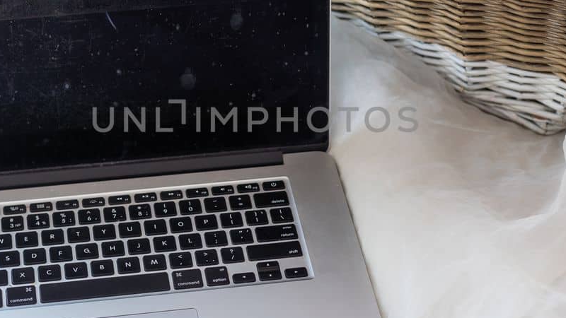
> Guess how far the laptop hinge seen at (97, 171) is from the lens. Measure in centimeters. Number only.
121.5
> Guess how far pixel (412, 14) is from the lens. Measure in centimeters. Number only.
123.9
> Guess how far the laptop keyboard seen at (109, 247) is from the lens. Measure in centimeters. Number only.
116.7
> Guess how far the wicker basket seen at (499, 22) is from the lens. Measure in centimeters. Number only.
117.8
